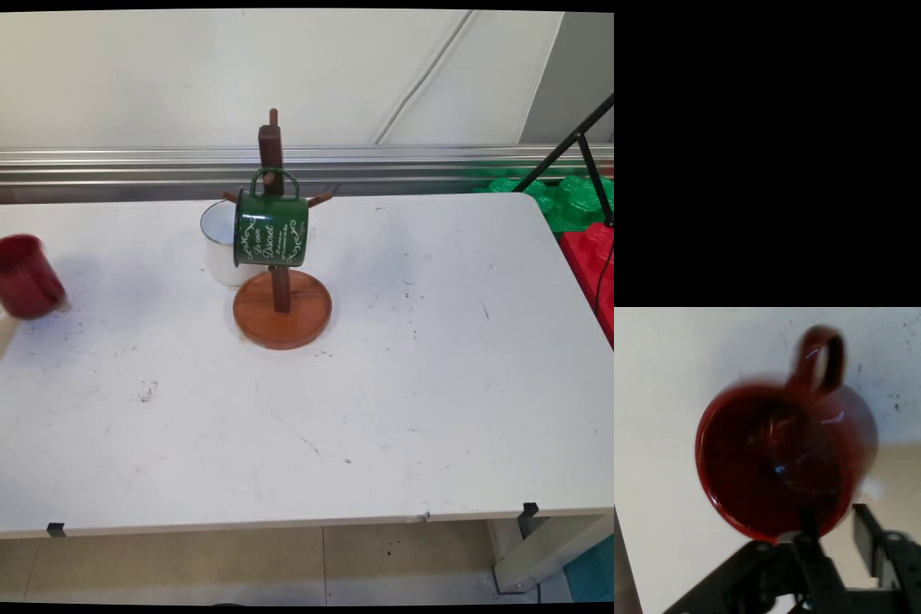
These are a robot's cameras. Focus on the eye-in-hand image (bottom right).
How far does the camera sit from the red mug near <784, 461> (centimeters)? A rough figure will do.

28 cm.

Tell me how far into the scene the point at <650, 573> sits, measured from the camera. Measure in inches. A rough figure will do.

16 in.

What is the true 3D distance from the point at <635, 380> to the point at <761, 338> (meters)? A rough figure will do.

0.13 m.

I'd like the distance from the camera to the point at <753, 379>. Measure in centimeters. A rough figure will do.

30 cm.

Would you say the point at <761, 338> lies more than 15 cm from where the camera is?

Yep.

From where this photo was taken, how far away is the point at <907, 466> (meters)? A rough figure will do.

0.27 m.

